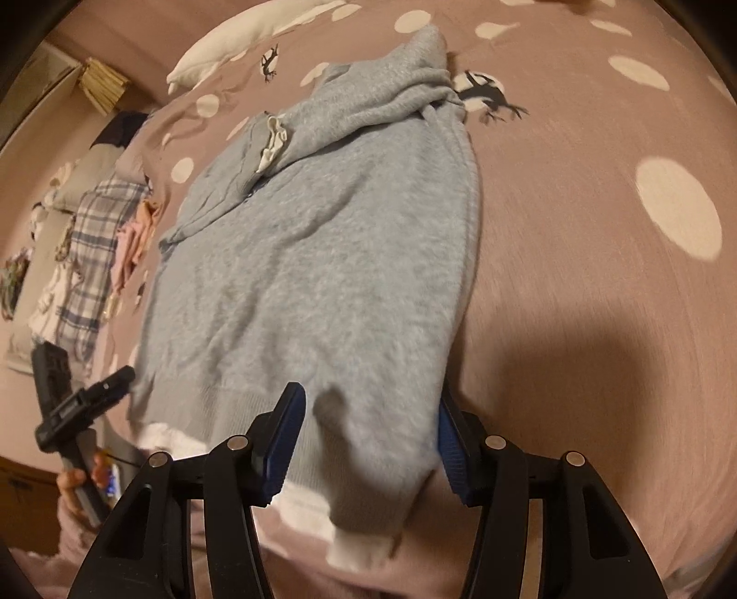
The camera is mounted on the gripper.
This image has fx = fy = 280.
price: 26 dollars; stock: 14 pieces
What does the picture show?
A black two-jawed gripper is at the lower edge of a grey garment lying on a patterned pink bed cover.
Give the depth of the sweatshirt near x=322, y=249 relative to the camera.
172 mm
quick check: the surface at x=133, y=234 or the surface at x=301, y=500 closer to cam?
The surface at x=301, y=500
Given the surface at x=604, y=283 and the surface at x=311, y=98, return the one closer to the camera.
The surface at x=604, y=283
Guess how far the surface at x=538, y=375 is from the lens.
95 mm
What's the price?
26 dollars
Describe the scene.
A grey sweatshirt is laid out on a pink bed cover with cream spots and dark animal figures, with its sleeves folded across the top. Two black gripper jaws reach in from the bottom, and a hand at the left holds another black device. Plaid fabric and other cloth items lie in the background at the left.
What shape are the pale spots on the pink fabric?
They are round or oval.
